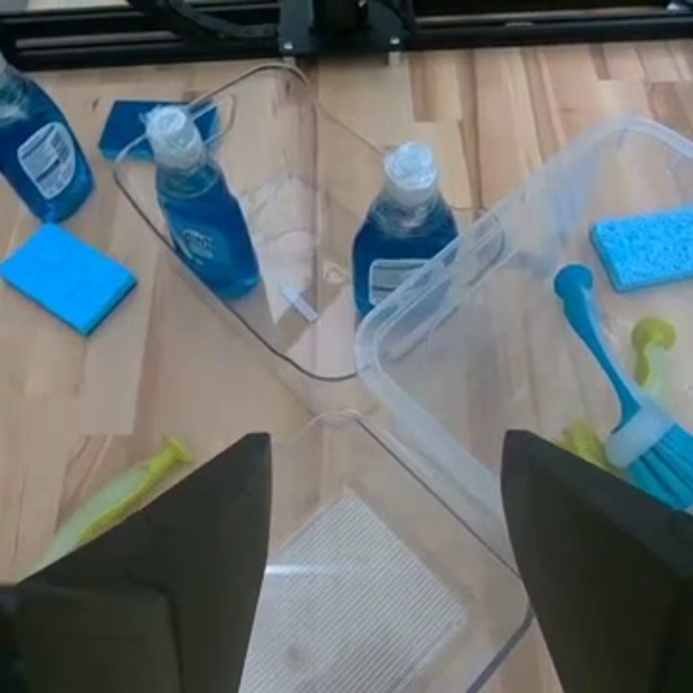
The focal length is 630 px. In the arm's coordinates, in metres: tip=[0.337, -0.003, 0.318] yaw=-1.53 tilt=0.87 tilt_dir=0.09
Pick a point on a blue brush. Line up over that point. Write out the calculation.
Blue brush: pixel (678, 470)
Spot straight below the gripper: (380, 634)
Gap right in the image ≈ 0.132 m
Gap up in the image ≈ 0.053 m
Image right, in the arm's axes = (cos(yaw), sin(yaw)) = (cos(-1.53), sin(-1.53)) = (0.041, -0.999)
Image up, in the arm's axes = (-sin(yaw), cos(yaw)) = (0.999, 0.041)
Move = gap right * image right + gap up * image up = 0.132 * (0.041, -0.999) + 0.053 * (0.999, 0.041) = (0.058, -0.130) m
New position = tip + move = (0.337, -0.003) + (0.058, -0.130) = (0.395, -0.133) m
Length of the move = sqrt(0.058^2 + (-0.130)^2) = 0.142 m
Lined up before moving (within 0.02 m)? 0.142 >= 0.02, so no
